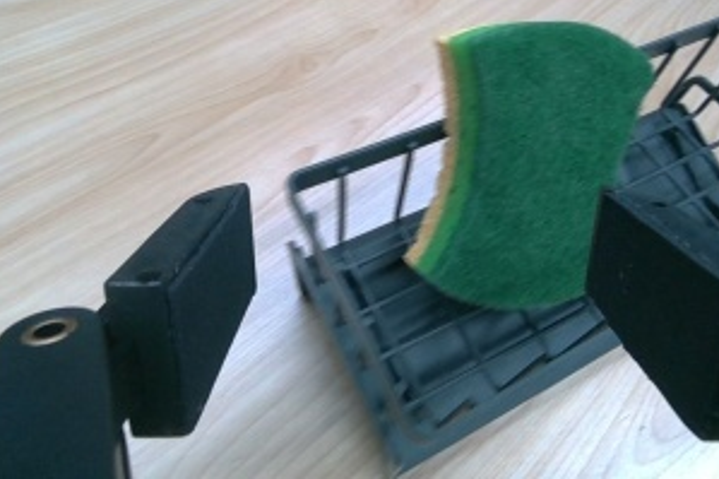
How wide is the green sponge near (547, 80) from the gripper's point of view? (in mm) 63 millimeters
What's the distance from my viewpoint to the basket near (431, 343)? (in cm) 22.2 centimeters
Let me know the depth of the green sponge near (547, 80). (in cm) 16.6 centimeters
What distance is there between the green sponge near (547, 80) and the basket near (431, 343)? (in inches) 4.7 inches
